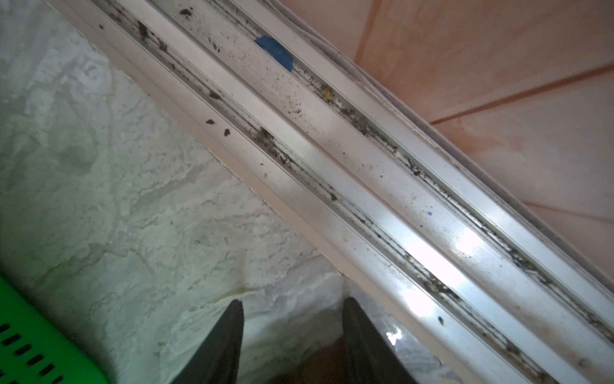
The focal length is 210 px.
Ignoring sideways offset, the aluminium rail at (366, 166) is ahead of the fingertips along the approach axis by 6.1 cm.
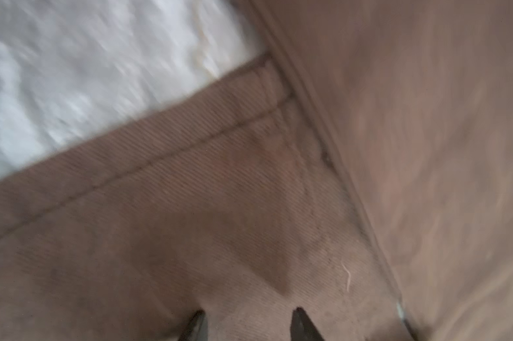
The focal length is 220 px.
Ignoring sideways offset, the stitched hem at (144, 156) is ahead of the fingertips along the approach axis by 1.0 cm.
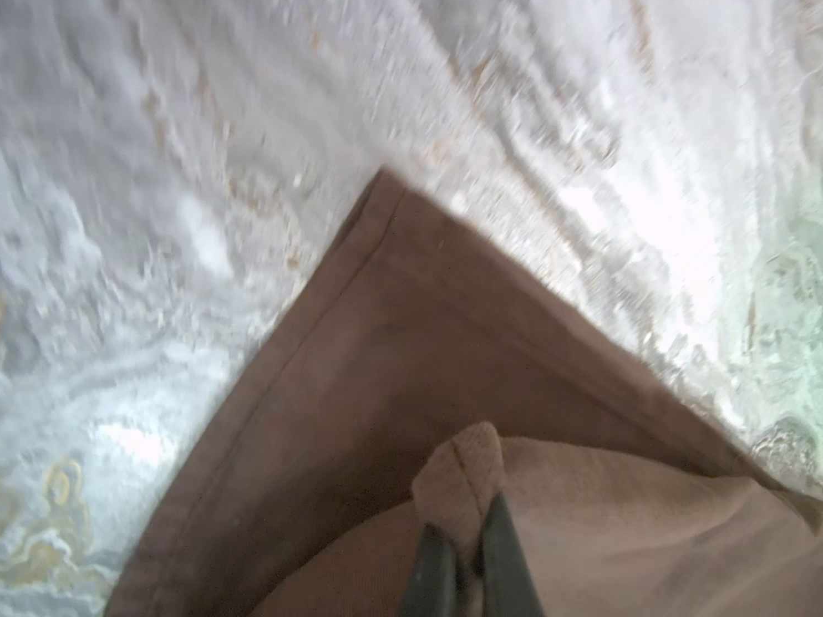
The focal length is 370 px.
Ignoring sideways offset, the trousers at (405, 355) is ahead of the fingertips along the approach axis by 9.6 cm.
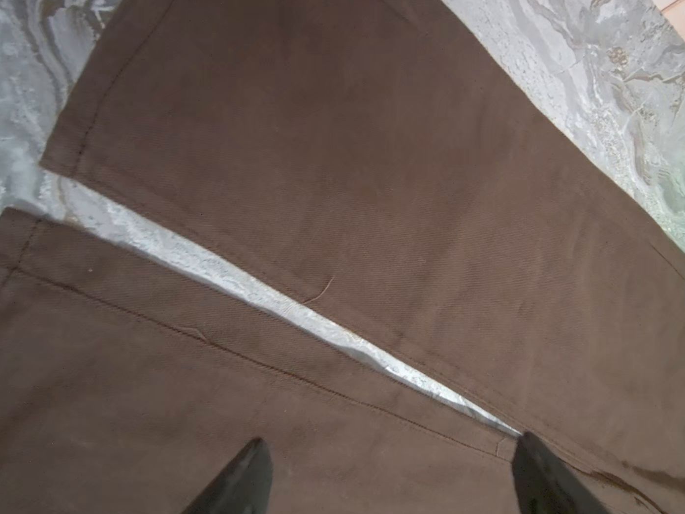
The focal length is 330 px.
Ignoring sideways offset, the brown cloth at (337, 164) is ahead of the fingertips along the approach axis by 16.4 cm.
